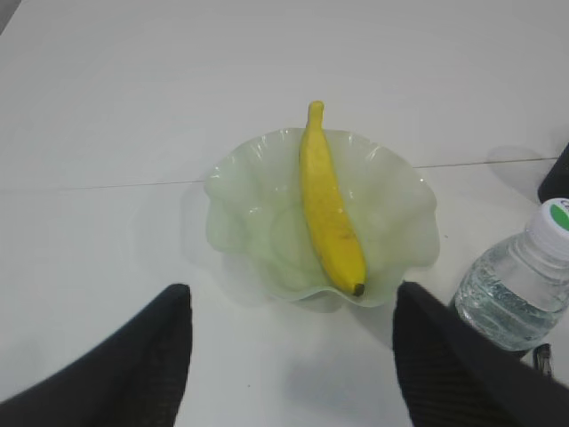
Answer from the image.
Question: Depth comparison between point x=428, y=39 and point x=256, y=215: which is farther? Tell me briefly.
Answer: Probably point x=428, y=39.

Question: What's the distance to point x=155, y=120 from the camera position (inches)? Round it. Tell me briefly.
Answer: The depth is 22 in.

Question: How far does point x=93, y=274 sit from point x=256, y=215 (inches)? Round it. Tell me briefly.
Answer: Around 6 in, point to point.

Question: Please compute the straight-line distance between point x=468, y=74 and point x=428, y=39. Give it in inches. Round it. Tell me briefly.
Answer: It's about 5 in.

Question: 7.1 in: is point x=65, y=278 farther than that from the camera?
Answer: yes

Question: Straight-line distance, point x=469, y=233 to point x=65, y=278 (inches)? Round it. Tell me briefly.
Answer: Just about 16 in.

Question: How far does the camera sit from point x=469, y=233 (inches)? Round it. Tell me briefly.
Answer: Its depth is about 18 in.

